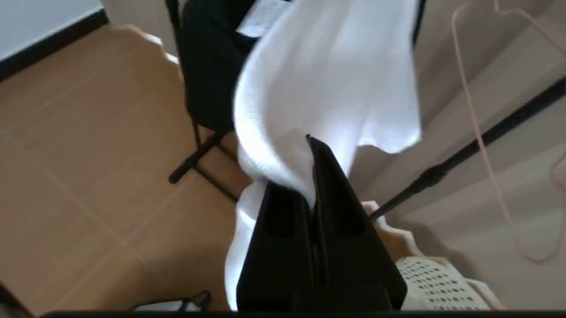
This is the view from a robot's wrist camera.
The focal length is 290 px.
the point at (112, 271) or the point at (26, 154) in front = point at (112, 271)
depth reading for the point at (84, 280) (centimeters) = 111
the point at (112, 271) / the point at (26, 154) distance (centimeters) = 71
